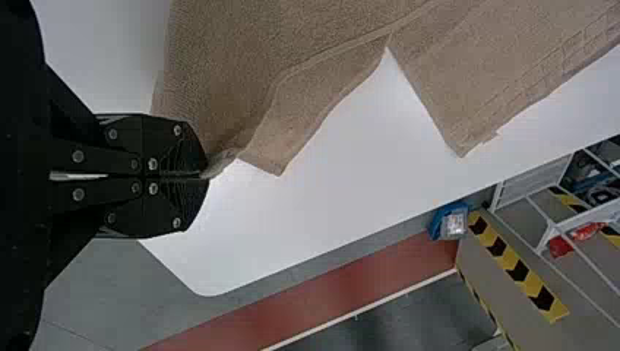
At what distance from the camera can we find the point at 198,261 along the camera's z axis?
47.2cm

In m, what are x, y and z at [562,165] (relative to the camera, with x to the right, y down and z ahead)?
(1.691, -0.056, 2.148)

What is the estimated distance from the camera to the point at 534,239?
2032 mm

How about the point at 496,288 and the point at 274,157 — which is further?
the point at 496,288

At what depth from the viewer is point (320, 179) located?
0.44 metres

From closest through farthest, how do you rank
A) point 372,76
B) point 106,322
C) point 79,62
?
point 79,62 → point 372,76 → point 106,322

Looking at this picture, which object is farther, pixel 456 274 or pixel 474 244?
pixel 456 274

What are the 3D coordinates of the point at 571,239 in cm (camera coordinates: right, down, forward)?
(149.5, 37.9, 183.4)

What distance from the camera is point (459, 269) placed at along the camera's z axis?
9.137ft

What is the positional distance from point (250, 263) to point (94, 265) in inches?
56.44

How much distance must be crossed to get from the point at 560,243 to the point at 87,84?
227.7cm

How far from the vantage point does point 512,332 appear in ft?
7.52

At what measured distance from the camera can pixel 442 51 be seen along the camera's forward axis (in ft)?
1.20

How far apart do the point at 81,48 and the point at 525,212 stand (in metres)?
2.56

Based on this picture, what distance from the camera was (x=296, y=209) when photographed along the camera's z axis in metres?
0.47

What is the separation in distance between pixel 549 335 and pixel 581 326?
222 millimetres

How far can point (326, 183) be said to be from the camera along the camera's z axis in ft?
1.47

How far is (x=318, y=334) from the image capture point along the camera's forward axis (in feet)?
9.54

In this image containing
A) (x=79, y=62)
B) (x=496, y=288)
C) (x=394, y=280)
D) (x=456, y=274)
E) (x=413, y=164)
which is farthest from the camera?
(x=456, y=274)

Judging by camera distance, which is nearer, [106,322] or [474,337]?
[106,322]

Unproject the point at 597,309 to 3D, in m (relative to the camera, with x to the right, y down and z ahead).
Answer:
(1.528, 0.731, 1.706)

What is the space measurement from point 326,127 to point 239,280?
0.31 m

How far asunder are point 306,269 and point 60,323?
4.643ft
